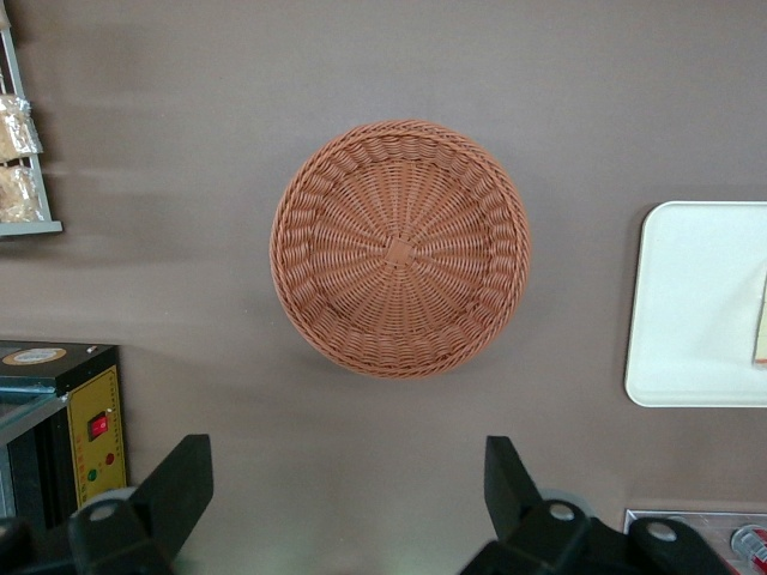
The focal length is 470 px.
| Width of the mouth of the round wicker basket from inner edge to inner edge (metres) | 0.274 |
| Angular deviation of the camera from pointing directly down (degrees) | 11 |
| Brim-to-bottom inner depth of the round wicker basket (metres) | 0.049 |
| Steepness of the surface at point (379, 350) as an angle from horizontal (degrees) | 48 |
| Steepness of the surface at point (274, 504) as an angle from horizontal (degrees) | 0 |
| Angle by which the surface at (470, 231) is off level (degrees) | 6 |
